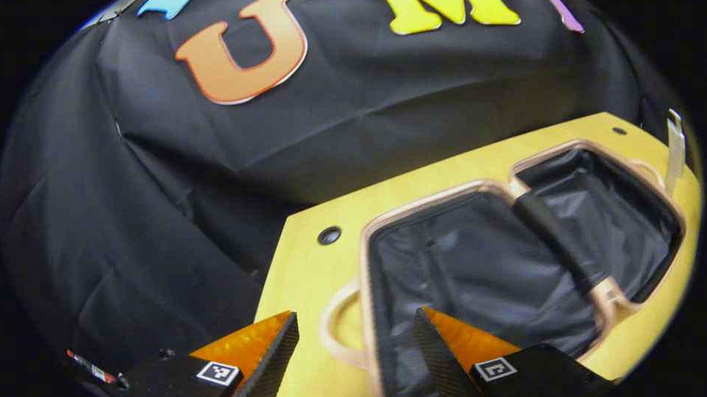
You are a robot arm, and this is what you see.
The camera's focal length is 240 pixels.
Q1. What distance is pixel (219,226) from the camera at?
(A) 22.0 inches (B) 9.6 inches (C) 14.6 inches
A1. A

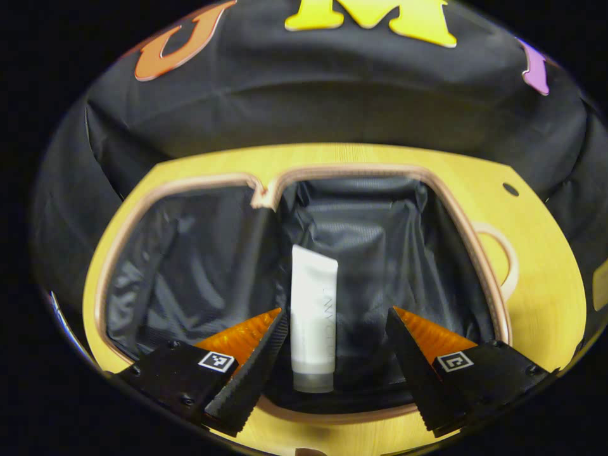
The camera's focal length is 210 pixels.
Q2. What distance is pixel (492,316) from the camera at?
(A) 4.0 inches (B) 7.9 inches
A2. A

